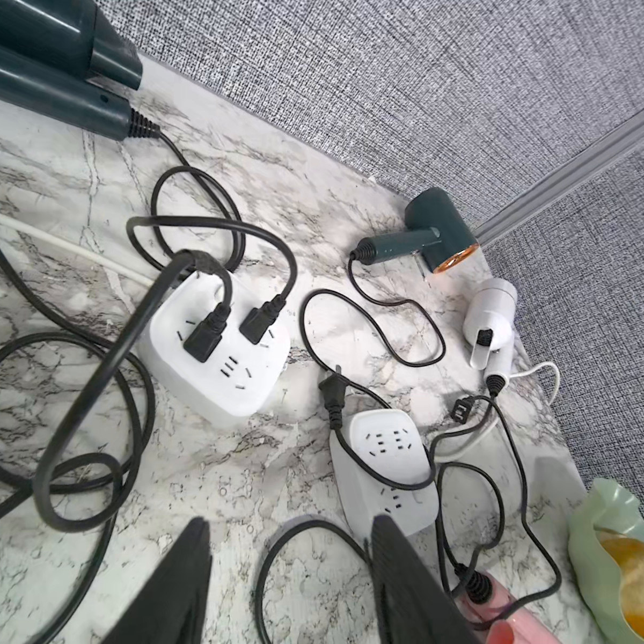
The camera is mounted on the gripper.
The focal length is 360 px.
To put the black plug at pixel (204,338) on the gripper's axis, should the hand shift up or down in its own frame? down
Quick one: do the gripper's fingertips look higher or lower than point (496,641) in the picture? higher
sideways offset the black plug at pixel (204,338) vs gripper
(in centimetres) left 5.2 centimetres
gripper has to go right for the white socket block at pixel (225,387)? no
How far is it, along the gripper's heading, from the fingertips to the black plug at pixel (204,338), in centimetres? approx. 14.3 centimetres
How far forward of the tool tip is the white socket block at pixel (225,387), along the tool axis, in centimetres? approx. 13.8 centimetres
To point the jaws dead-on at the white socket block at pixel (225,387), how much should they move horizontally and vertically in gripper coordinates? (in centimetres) left 3.9 centimetres; down 5.5 centimetres
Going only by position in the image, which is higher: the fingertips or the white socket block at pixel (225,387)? the white socket block at pixel (225,387)
